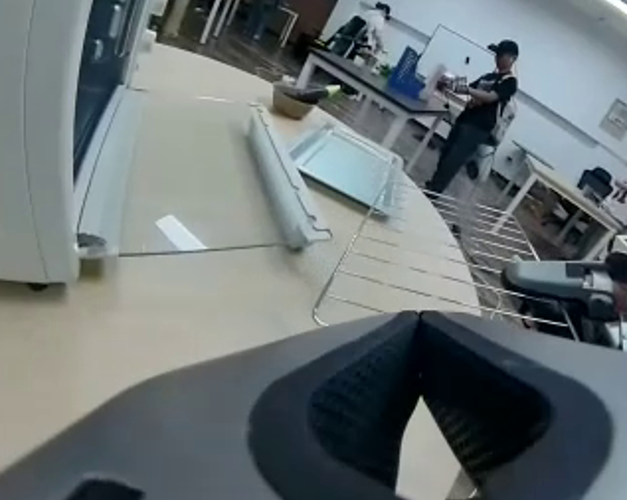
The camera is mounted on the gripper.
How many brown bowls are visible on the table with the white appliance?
There is one brown bowl on the table.
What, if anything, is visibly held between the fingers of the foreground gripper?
Nothing visible.
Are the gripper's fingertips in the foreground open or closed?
Closed at the tips.
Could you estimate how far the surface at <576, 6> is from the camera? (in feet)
about 7.0 ft
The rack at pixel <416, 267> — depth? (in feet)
about 1.4 ft
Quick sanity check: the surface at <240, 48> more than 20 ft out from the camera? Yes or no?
no
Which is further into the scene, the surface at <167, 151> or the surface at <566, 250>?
the surface at <566, 250>
